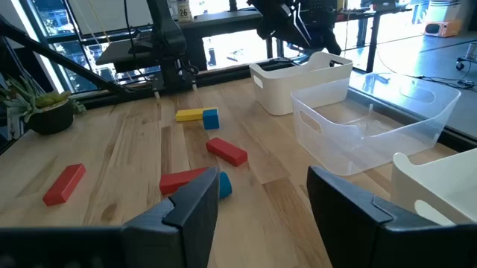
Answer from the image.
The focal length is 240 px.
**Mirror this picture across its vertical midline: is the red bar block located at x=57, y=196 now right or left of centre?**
Right

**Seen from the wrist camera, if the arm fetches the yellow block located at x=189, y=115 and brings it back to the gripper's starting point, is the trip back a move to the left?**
No

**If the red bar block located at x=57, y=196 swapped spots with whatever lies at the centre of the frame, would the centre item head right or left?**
Left

